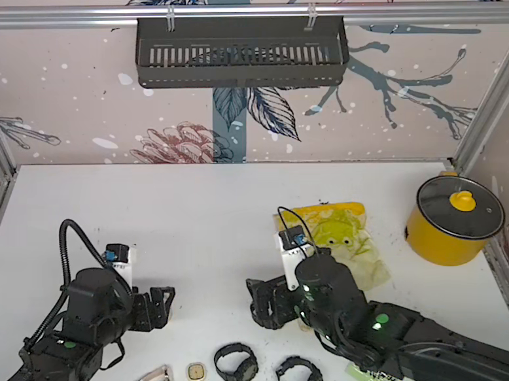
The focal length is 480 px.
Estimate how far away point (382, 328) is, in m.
0.589
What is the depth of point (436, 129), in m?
1.205
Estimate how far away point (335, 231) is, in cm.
108.9
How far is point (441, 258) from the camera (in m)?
1.049
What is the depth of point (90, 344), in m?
0.660
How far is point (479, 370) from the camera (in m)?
0.505
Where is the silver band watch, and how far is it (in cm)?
(160, 376), 87.9 cm
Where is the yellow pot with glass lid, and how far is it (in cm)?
(451, 219), 97.2 cm
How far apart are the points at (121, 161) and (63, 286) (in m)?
0.652
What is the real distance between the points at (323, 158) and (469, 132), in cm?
36.0
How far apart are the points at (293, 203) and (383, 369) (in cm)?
59.8
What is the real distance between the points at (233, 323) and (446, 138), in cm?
74.3
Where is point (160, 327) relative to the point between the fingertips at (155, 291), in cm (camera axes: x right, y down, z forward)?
1.9, 4.2, -9.0
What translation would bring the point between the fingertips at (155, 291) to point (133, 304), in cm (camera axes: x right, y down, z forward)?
-2.4, 0.3, -10.1
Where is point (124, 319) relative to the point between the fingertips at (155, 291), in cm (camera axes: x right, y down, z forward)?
-3.4, 2.1, -12.6
